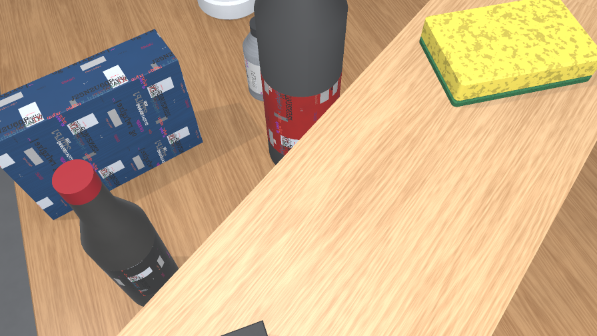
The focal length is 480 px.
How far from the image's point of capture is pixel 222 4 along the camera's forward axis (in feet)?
2.480

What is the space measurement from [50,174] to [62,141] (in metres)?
0.050

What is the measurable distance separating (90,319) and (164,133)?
228 mm

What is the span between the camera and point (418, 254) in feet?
0.960

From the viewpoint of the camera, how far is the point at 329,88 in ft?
1.640

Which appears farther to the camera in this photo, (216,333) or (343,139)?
(343,139)

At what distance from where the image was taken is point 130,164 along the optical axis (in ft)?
1.973

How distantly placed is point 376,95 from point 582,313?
0.371 meters

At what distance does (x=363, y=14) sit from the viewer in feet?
2.587

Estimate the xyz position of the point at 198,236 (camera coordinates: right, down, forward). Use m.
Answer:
(-0.120, 0.082, 0.582)

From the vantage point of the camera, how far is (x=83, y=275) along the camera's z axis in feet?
1.827

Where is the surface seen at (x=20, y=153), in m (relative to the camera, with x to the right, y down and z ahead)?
(-0.282, -0.015, 0.493)

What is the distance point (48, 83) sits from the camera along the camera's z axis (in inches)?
19.95

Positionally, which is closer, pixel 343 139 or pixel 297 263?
pixel 297 263

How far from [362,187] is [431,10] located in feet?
0.608

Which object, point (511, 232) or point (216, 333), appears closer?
point (216, 333)

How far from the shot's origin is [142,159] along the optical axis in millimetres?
608
